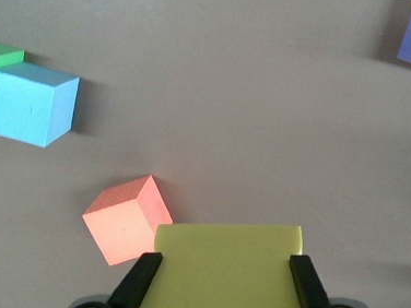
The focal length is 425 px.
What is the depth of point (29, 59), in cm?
43.2
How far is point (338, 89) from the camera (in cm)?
44.3
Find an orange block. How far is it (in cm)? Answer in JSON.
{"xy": [124, 219], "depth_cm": 41.8}
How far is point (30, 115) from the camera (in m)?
0.386
